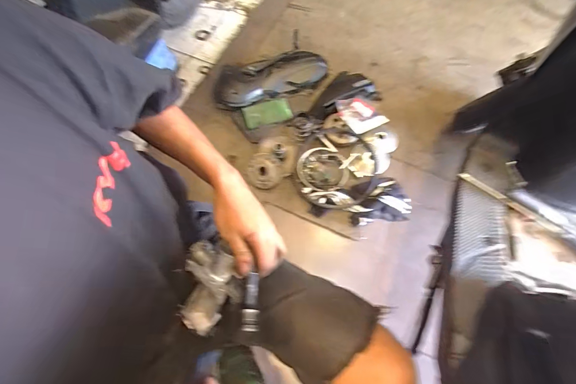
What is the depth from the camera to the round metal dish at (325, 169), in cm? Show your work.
Edge pixels: (295, 171), (348, 171)
Real size parallel to the image plane ≈ 16.8 cm
Apparent size = 348 − 295 = 53 px
Focal length ≈ 280 px
Depth = focal length × real size / apparent size = 280 × 16.8 / 53 = 88.8 cm
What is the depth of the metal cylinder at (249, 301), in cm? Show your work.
Edge pixels: (252, 270), (249, 333)
Real size parallel to the image plane ≈ 7.7 cm
Apparent size = √((252 − 249)² + (333 − 270)²) = 63 px
Depth = focal length × real size / apparent size = 280 × 7.7 / 63 = 34.2 cm
